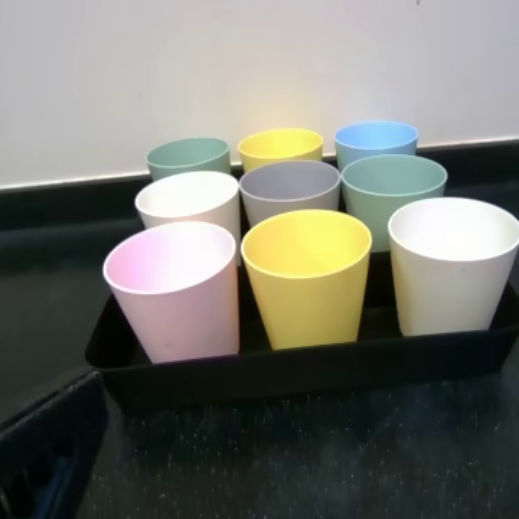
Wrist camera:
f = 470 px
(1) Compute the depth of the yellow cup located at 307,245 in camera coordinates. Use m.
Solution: I'd say 0.297m.
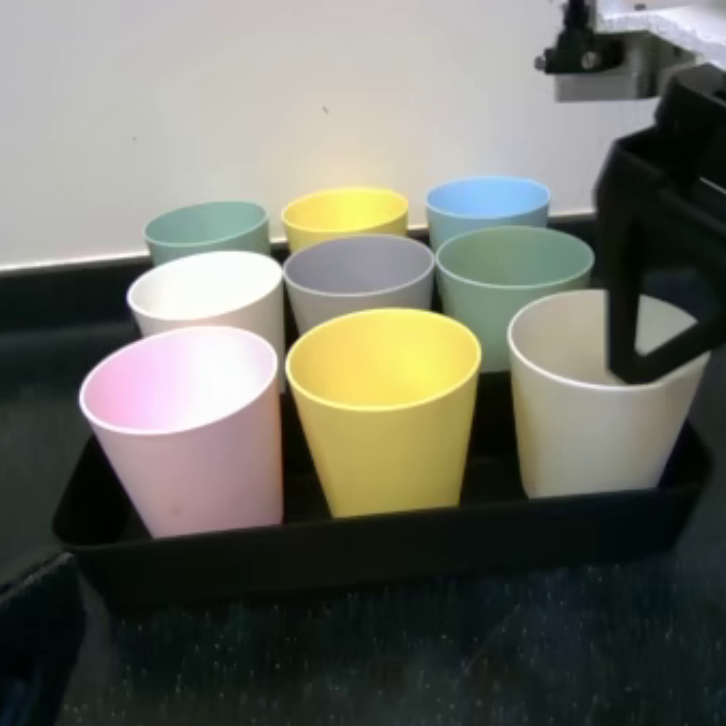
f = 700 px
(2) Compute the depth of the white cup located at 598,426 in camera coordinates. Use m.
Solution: I'd say 0.253m.
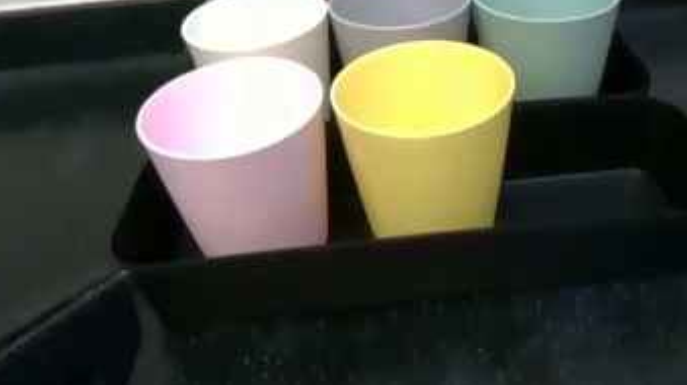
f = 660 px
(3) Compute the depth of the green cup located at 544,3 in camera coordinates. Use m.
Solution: I'd say 0.379m.
